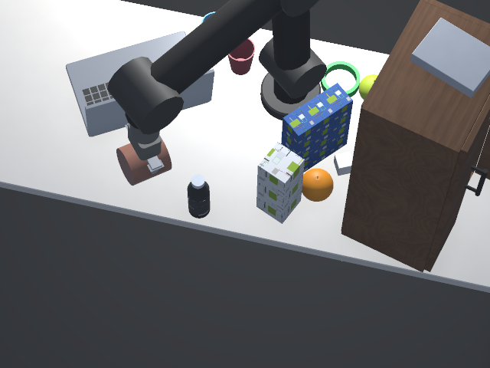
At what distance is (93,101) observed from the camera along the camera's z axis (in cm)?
343.2

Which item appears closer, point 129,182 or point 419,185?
point 419,185

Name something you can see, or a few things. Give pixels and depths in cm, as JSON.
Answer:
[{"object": "box", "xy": [318, 126], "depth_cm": 320.3}, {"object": "cup", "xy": [242, 57], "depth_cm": 349.7}]

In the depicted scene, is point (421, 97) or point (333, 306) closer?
point (421, 97)

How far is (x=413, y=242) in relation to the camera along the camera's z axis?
10.348 ft

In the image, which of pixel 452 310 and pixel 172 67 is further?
pixel 452 310

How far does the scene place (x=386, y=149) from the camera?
9.401ft

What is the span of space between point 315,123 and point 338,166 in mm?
186

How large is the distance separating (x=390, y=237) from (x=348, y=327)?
83.6cm

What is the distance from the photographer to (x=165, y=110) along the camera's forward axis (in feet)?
9.642

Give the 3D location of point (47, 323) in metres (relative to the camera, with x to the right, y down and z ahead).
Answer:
(-0.543, 0.383, 3.972)

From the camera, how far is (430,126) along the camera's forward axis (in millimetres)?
2760

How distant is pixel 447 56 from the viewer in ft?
9.179

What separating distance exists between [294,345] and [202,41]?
49.92 inches

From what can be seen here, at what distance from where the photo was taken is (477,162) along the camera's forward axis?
338.2 centimetres

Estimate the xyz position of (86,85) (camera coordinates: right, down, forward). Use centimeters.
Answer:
(-37.7, -23.5, 345.2)

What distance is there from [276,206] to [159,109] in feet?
1.499

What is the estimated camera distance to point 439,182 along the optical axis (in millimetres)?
2868
